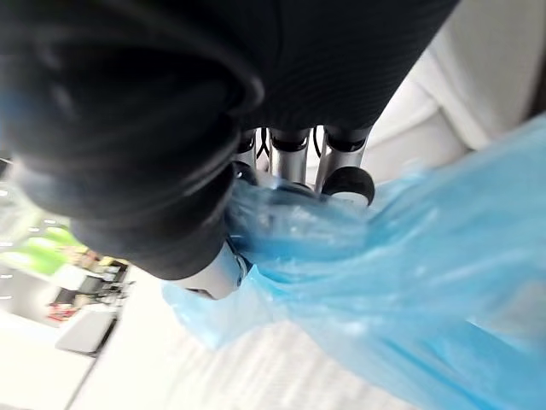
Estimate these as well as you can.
Pixel (x=269, y=227): how much farther than pixel (x=225, y=154)? In cm, please.

Approx. 4 cm.

Pixel (x=391, y=73): how much farther than pixel (x=143, y=33)? In cm, please.

Approx. 2 cm.

Pixel (x=330, y=159): how much farther than pixel (x=160, y=49)? In cm, please.

Approx. 6 cm.

Find the distance between pixel (x=246, y=127) and the camera. In cm, please.

Approx. 7 cm.

